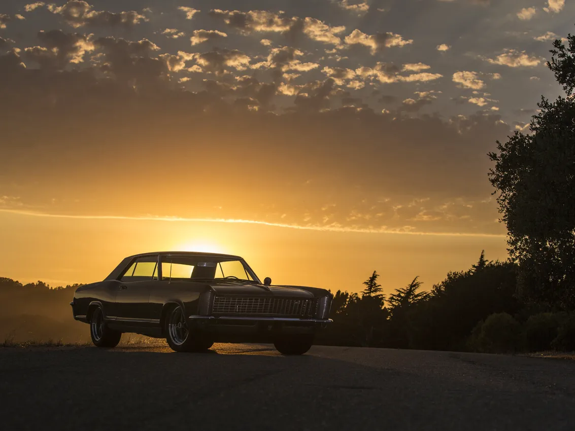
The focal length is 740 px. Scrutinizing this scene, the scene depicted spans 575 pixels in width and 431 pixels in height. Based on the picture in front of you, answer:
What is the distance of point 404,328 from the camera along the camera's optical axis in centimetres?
7978

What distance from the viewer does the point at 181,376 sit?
7253mm

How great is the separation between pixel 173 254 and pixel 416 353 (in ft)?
16.7

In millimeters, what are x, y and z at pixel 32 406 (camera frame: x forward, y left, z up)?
(5216, 1785, -1342)

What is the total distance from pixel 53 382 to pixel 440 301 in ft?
206

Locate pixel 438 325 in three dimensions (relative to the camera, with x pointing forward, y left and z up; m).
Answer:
(65.08, -13.27, -9.67)

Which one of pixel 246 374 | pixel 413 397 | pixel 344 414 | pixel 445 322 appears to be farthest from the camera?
pixel 445 322

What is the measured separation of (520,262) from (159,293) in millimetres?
11886

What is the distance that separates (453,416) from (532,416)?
648 millimetres

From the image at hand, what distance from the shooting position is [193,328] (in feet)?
36.1

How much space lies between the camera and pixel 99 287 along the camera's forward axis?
13343 millimetres

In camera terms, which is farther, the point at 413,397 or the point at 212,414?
the point at 413,397

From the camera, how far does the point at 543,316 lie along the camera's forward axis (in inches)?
1849

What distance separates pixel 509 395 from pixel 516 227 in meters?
13.5

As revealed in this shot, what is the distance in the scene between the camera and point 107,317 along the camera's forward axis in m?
12.8

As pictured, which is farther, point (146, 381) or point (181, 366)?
point (181, 366)

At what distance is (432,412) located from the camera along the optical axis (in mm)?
5537

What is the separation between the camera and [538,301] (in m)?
20.5

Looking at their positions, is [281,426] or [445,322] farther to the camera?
[445,322]

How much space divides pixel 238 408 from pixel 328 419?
699 millimetres

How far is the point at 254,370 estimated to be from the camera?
823 centimetres

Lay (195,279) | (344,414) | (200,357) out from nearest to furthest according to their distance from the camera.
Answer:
(344,414) < (200,357) < (195,279)

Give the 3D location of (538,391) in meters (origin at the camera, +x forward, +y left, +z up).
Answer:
(7.22, -2.45, -1.72)
